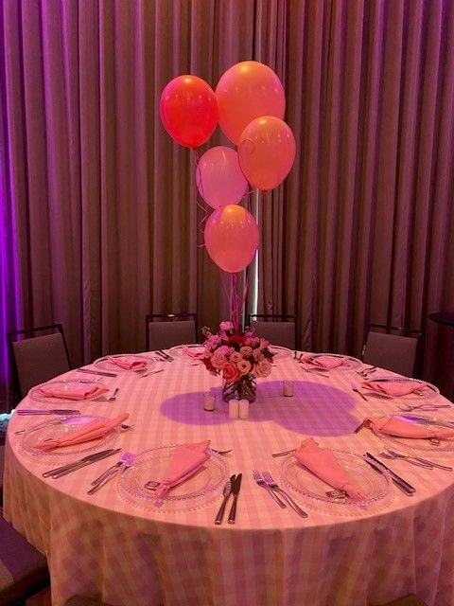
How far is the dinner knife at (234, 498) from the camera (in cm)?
127.6
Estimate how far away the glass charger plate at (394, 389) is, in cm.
206.8
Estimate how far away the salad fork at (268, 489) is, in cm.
131.2
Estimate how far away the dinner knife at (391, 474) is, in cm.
136.1
